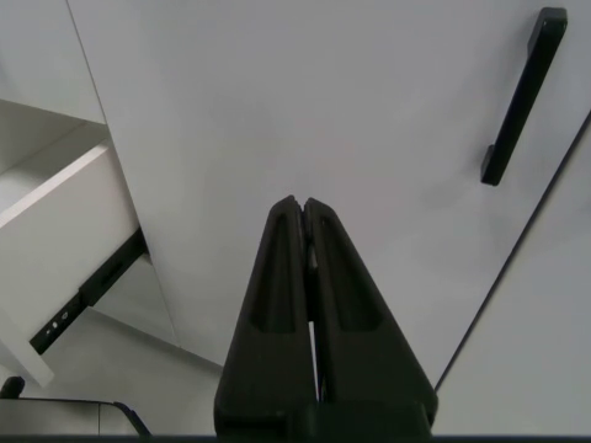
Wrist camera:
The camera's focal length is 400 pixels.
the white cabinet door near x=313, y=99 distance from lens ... 286 mm
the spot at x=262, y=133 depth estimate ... 322 mm
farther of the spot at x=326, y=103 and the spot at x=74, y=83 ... the spot at x=74, y=83
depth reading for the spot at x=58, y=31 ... 334 mm
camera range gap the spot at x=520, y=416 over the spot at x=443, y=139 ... 173 mm
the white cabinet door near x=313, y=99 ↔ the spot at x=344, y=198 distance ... 89 mm
